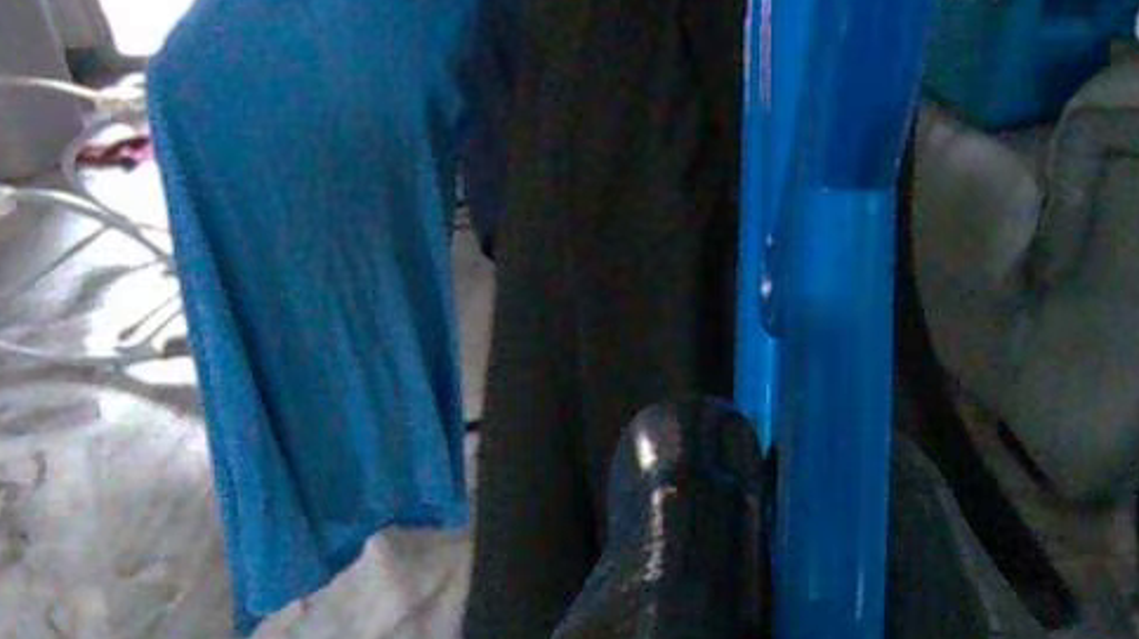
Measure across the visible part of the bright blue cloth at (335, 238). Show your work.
Real span ≈ 18.8 cm
Edges: (172, 230), (447, 244)
Span in pixels = √((447 - 172)² + (244 - 230)²) = 275 px
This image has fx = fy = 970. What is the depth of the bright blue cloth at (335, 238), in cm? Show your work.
Depth = focal length × real span / span in pixels = 970 × 18.8 / 275 = 66.3 cm
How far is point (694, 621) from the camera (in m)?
0.062
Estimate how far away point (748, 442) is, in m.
0.081
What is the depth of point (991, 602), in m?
0.065
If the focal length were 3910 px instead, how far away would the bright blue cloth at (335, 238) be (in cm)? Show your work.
Depth = focal length × real span / span in pixels = 3910 × 18.8 / 275 = 267.3 cm
